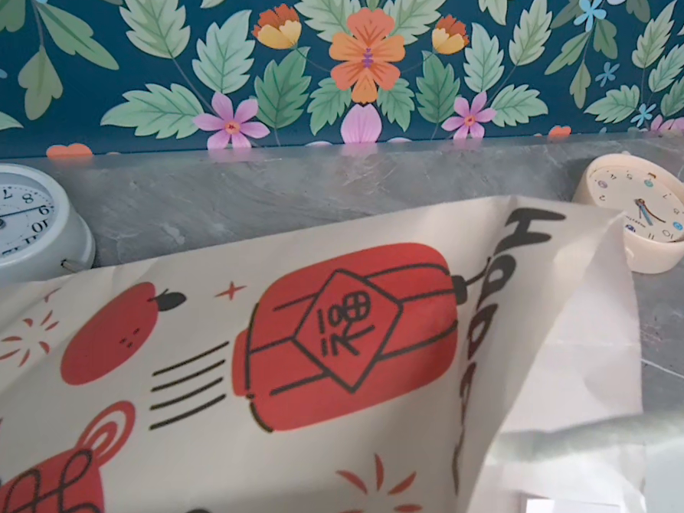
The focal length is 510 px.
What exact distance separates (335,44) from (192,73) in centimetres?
12.1

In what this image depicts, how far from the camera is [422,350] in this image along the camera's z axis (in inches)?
5.90

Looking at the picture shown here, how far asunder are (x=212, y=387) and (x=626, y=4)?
0.550 m

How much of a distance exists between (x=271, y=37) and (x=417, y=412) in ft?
1.312

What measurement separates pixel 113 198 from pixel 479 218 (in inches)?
14.20

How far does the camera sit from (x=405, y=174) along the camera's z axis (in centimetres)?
50.5

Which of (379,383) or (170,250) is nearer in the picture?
(379,383)

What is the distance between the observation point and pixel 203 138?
1.706 ft

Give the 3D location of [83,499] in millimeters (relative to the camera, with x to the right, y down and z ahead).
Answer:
(-76, 70, 173)

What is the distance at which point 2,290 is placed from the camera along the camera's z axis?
300mm

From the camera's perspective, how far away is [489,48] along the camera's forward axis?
0.510 meters

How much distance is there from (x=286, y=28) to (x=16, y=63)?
0.197 m

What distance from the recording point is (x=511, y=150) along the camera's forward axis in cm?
54.4

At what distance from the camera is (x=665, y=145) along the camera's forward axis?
587 millimetres

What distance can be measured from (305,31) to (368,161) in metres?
0.116

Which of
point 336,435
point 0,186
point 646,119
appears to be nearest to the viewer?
point 336,435

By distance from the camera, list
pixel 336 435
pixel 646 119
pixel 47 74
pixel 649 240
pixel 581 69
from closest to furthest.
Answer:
pixel 336 435 → pixel 649 240 → pixel 47 74 → pixel 581 69 → pixel 646 119

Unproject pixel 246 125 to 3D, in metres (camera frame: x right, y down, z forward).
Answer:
(-0.083, -0.113, 0.519)

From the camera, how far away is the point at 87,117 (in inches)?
19.25

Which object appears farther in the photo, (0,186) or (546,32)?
(546,32)

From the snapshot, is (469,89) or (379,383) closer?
(379,383)

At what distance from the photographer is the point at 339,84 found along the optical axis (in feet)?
1.669

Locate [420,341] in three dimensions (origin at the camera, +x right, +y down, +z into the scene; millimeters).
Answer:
(24, 24, 152)
